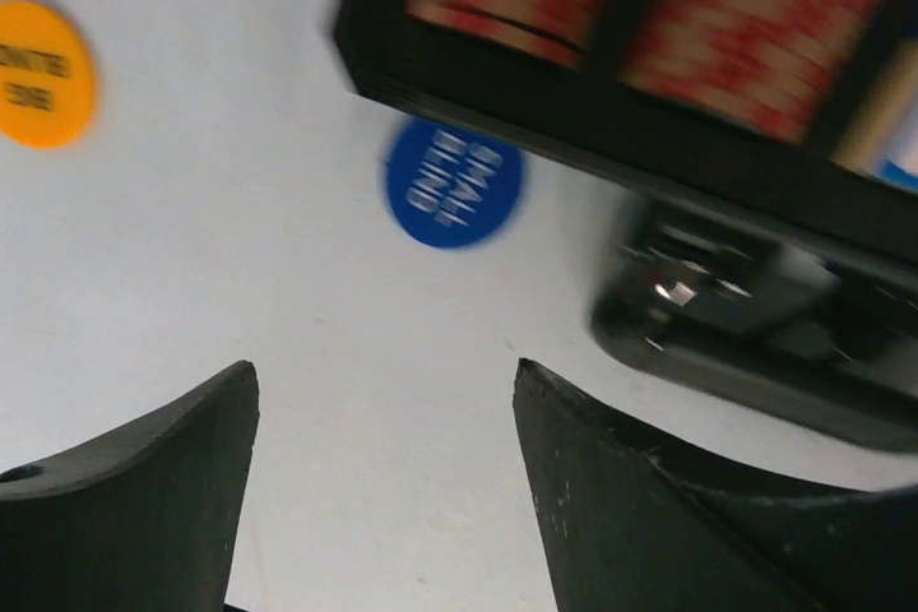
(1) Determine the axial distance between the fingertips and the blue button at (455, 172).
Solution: About 0.073 metres.
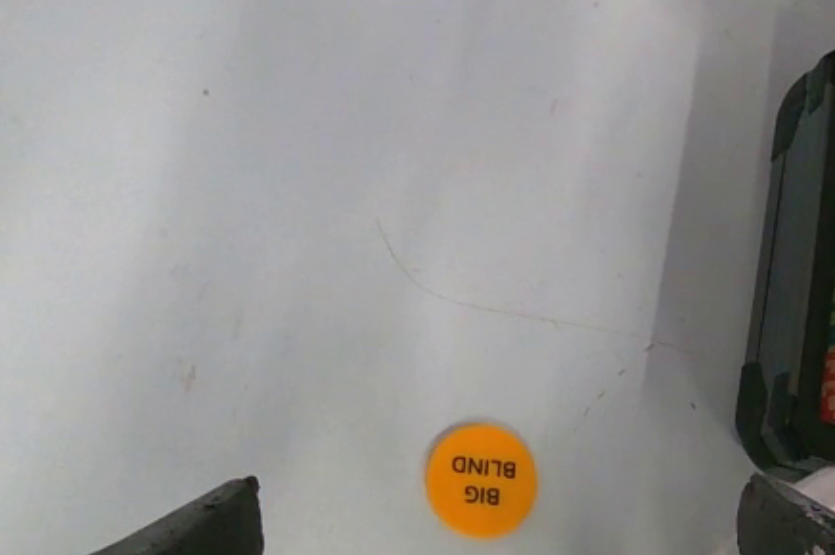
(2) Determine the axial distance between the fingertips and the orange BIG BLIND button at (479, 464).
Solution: About 0.125 metres.
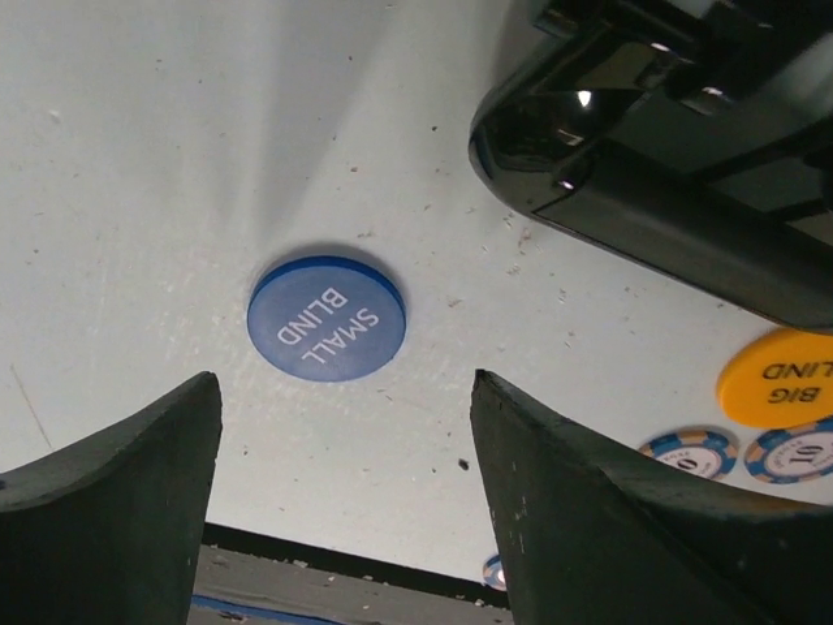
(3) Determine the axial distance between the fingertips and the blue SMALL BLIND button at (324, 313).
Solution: About 0.027 metres.
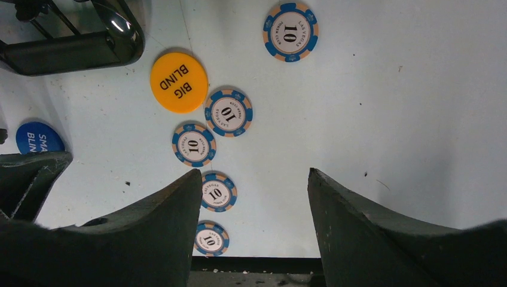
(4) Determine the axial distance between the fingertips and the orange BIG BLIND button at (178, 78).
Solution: About 0.090 metres.
